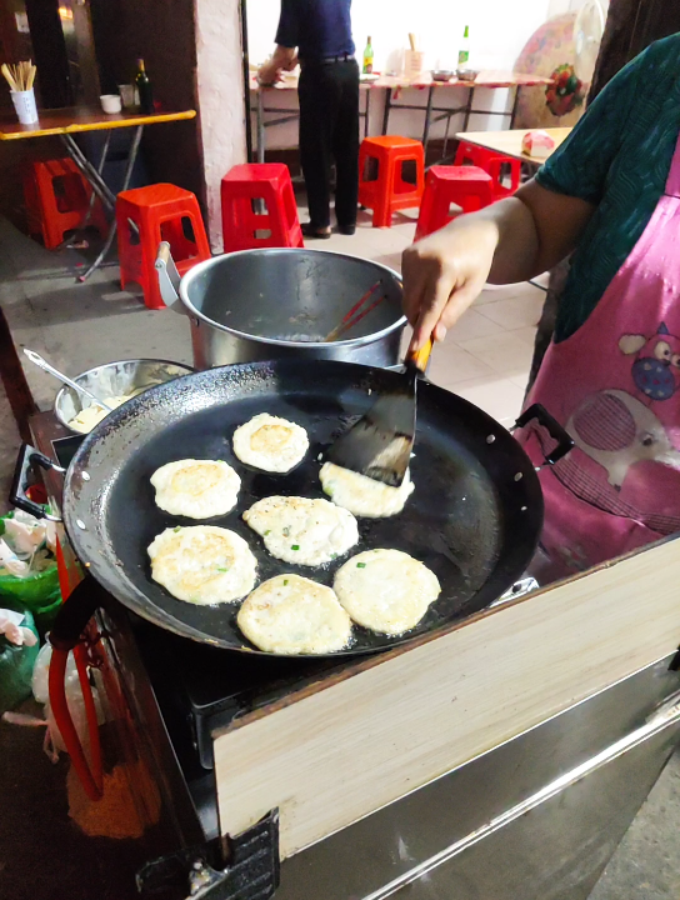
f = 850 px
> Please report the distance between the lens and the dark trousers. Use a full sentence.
The dark trousers appears at a camera distance of 13.7 ft.
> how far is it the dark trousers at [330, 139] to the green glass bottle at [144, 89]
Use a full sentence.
The direct distance between the dark trousers at [330, 139] and the green glass bottle at [144, 89] works out to 3.3 ft.
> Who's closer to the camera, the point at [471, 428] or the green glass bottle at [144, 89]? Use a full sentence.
Of the green glass bottle at [144, 89] and the point at [471, 428], the one nearer the lens is the point at [471, 428].
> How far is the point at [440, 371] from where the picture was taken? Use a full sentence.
The distance between the lens and the point at [440, 371] is 10.4 ft.
